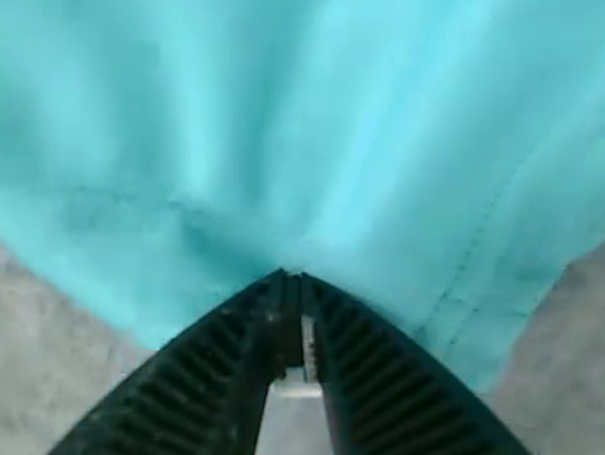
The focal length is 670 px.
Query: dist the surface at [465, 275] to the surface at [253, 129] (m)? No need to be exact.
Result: 0.05 m
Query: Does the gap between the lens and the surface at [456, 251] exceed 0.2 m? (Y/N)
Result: N
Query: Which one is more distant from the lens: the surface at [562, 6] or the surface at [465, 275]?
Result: the surface at [465, 275]
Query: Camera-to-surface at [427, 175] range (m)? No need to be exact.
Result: 0.13 m
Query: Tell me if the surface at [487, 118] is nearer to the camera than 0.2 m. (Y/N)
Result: Y
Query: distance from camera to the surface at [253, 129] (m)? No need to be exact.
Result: 0.13 m
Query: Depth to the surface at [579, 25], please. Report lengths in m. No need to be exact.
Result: 0.11 m
